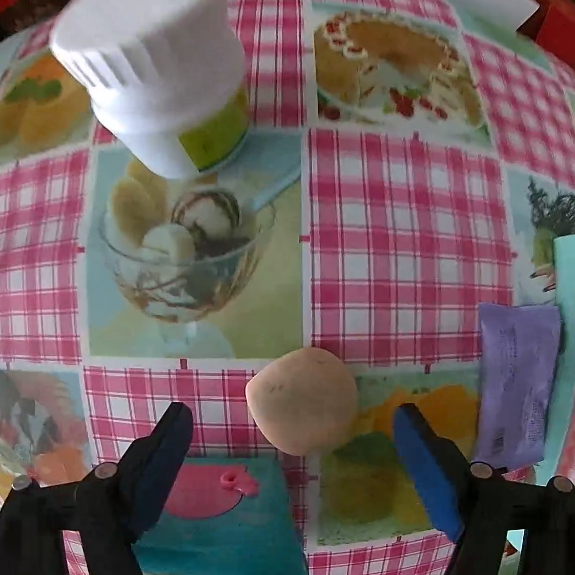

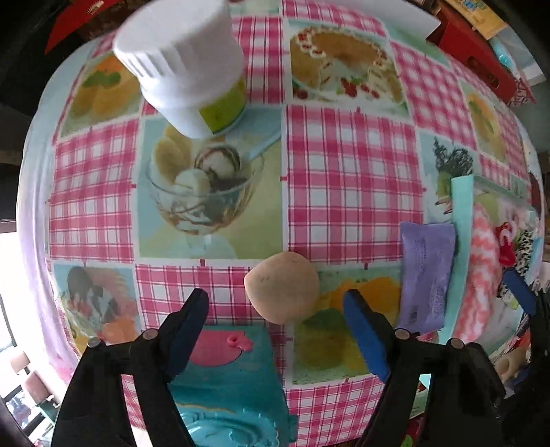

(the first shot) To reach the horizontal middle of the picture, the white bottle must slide right.
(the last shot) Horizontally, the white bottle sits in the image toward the left.
